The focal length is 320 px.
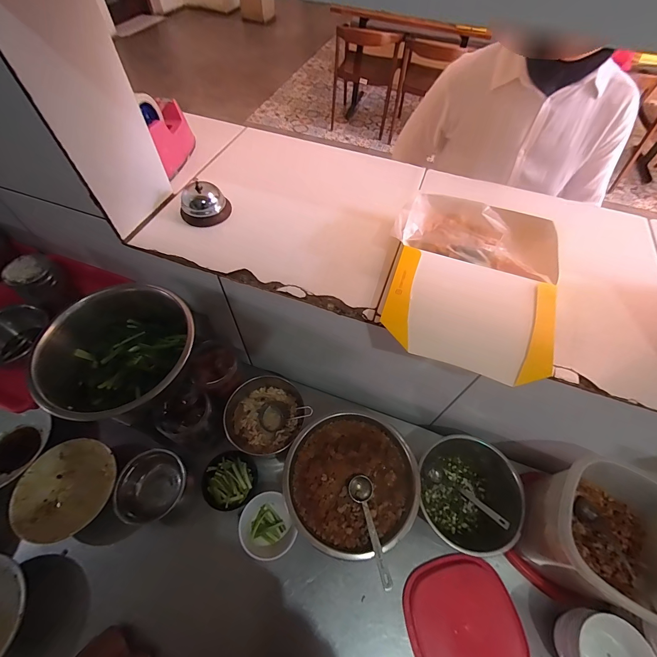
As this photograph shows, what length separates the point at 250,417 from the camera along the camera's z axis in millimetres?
620

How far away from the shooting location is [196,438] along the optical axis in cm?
57.1

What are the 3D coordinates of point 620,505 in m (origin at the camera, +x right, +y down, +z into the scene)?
(0.443, 0.268, 0.492)

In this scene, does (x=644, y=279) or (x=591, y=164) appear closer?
(x=644, y=279)

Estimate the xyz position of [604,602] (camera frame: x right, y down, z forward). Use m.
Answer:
(0.420, 0.418, 0.494)

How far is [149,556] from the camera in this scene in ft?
1.827

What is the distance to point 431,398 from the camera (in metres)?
0.645

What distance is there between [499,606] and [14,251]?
1.040 meters

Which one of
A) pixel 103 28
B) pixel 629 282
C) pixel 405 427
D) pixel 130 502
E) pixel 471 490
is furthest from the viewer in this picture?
pixel 405 427

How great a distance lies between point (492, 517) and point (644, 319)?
0.373 meters

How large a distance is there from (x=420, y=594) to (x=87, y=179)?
762 millimetres

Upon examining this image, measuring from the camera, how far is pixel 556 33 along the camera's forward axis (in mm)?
750

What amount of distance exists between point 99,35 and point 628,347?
0.755 metres

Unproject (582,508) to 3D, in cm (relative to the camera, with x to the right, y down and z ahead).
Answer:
(38.6, 27.4, 49.2)

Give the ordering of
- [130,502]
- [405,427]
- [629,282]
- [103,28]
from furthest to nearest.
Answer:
[405,427], [130,502], [629,282], [103,28]

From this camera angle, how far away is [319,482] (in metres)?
0.504

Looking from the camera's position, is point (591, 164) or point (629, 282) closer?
point (629, 282)

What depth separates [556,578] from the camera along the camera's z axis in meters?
0.526

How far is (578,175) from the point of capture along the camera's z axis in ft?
2.369

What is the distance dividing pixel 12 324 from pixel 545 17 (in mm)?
1261

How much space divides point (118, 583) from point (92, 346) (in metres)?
0.390

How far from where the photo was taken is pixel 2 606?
0.500 m

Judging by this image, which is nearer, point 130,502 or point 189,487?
point 130,502
